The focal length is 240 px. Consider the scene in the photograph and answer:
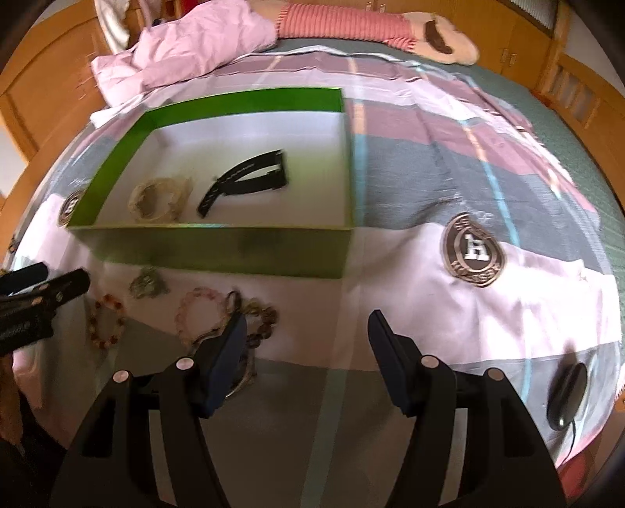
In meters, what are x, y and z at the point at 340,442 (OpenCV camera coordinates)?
(0.023, 0.136, 0.134)

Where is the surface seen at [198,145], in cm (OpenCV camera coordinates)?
(-15.6, -15.4, 28.9)

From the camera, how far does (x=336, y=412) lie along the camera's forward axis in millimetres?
146

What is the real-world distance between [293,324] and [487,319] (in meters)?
0.174

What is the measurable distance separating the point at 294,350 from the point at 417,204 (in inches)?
7.31

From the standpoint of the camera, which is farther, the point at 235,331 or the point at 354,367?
the point at 354,367

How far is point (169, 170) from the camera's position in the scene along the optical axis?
26.8cm

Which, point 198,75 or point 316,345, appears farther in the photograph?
point 198,75

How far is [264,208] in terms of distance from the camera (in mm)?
230

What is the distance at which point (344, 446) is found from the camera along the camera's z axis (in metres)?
0.132

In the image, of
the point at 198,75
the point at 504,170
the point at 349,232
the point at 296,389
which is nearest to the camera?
the point at 349,232

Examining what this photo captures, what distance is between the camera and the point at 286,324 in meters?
0.178

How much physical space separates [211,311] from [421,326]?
172mm

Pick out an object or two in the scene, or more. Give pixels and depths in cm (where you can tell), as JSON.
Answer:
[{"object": "dark bead bracelet", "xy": [265, 317]}, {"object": "box", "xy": [219, 250], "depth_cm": 16.2}, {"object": "black mouse", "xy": [566, 395]}]

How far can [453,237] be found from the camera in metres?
0.206

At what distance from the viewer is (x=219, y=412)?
0.473ft

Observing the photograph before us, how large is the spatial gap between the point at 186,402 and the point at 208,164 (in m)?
0.278

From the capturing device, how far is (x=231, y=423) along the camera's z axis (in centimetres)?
14.1
